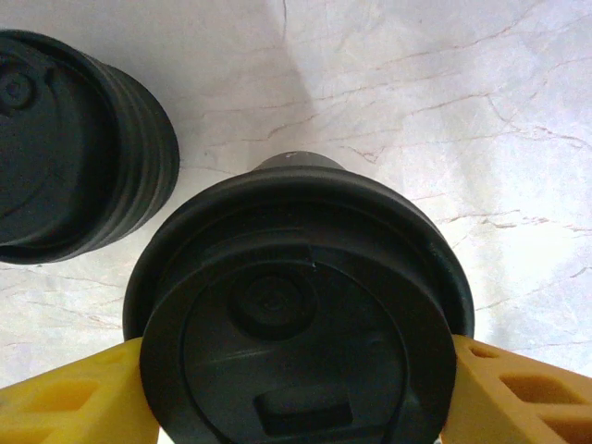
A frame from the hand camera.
**Distance between the point at (138, 298) and the takeout coffee located at (296, 306) please
Use cm.**
Straight line: 4.0cm.

**Looking at this photo, is the point at (96, 302) or the point at (418, 408) farther from where the picture was taken?**
The point at (96, 302) is further away.

**Need depth of the takeout coffee located at (296, 306) from the camera. Use cm.**
7.6cm from the camera.

**Is the point at (481, 382) at a shallower depth than the point at (138, 298)? (yes/no)**
Yes

**the point at (531, 303) further from lens than the point at (278, 141)
(yes/no)**
Yes

**Give an estimate of the distance between the point at (481, 382) and the point at (96, 302). Use cm.**
Roughly 23.0cm in a straight line.

**distance camera the point at (76, 43)
Use cm.**
Its depth is about 17.3cm.

